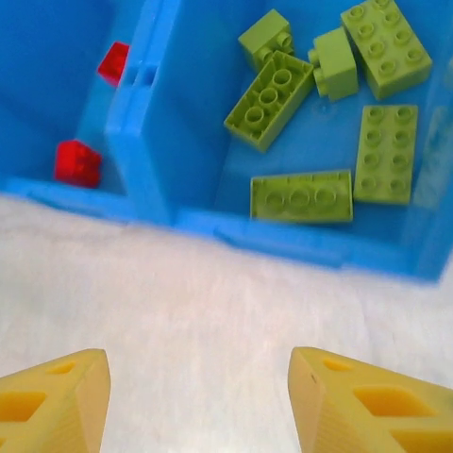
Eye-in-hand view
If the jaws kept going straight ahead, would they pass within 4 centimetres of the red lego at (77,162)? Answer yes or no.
No.

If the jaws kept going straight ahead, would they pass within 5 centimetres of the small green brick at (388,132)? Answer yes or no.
No.

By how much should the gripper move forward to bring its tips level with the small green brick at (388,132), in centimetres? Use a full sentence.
Counting only the direction the gripper points, the small green brick at (388,132) is ahead of the jaw tips by 16.9 centimetres.

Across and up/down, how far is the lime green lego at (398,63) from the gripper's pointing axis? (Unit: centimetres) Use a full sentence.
The alignment correction needed for the lime green lego at (398,63) in the end effector's frame is 12.8 centimetres right and 6.3 centimetres up.

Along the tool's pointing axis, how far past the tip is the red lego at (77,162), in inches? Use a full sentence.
Along the gripper's pointing direction, the red lego at (77,162) lies ahead of the fingertips by 8.8 inches.

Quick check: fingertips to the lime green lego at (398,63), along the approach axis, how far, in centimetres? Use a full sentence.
Only counting the approach direction, the lime green lego at (398,63) is forward of the fingertip plane by 18.7 centimetres.

